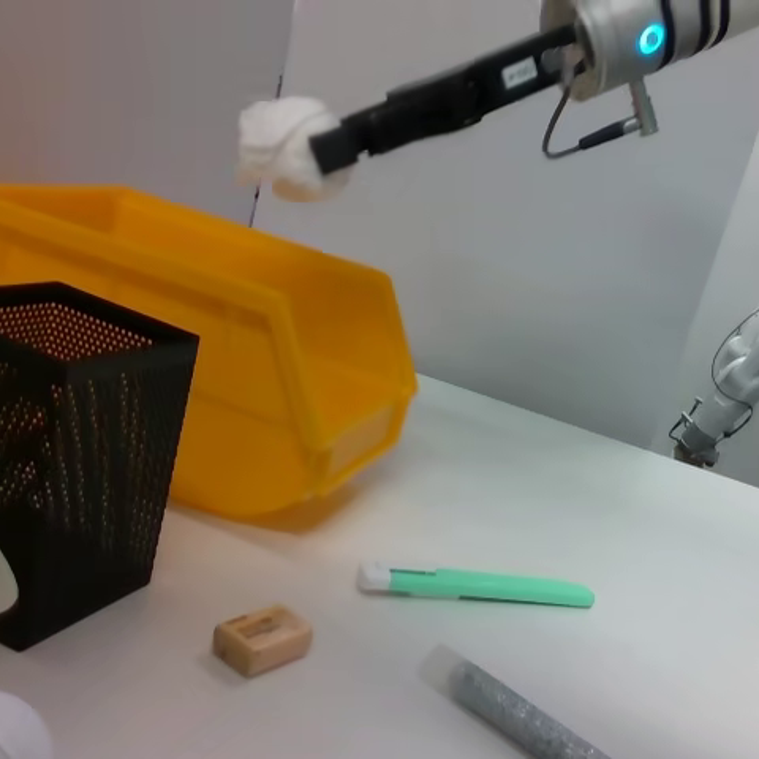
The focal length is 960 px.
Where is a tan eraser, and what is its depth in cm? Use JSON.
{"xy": [258, 641], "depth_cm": 36.5}
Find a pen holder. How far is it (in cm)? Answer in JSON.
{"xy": [79, 380], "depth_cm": 31.9}
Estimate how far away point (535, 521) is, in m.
0.585
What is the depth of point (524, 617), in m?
0.463
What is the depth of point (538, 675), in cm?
41.5
